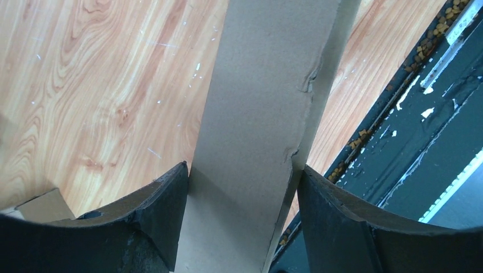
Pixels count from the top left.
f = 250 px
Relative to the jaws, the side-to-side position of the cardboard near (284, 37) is 1.8cm right.
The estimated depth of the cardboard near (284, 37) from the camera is 10.7cm.
